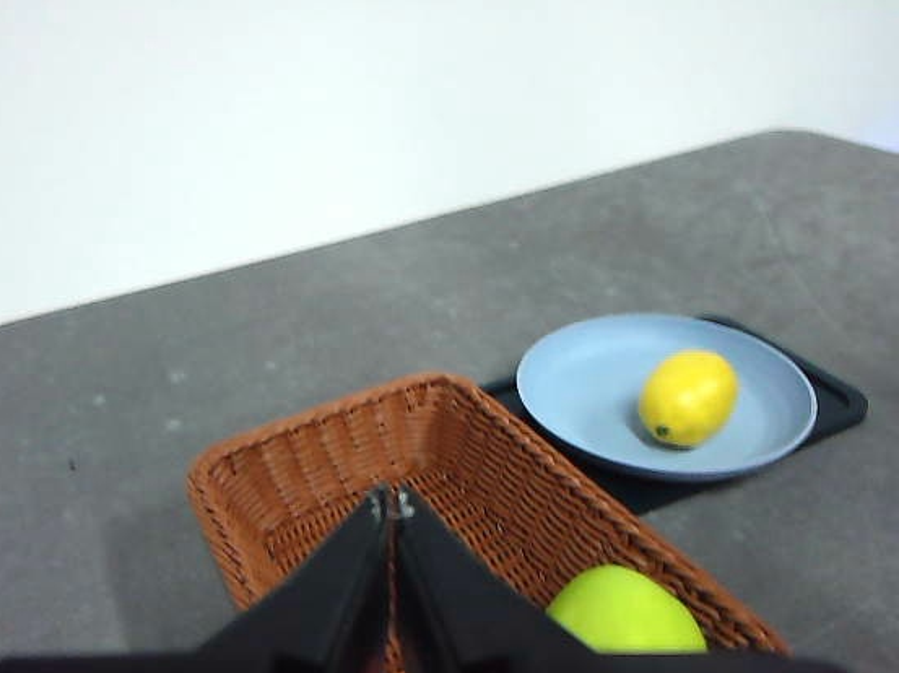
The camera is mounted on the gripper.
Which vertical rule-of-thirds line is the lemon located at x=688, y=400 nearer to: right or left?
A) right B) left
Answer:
A)
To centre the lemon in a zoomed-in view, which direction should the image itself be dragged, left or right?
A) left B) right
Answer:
A)
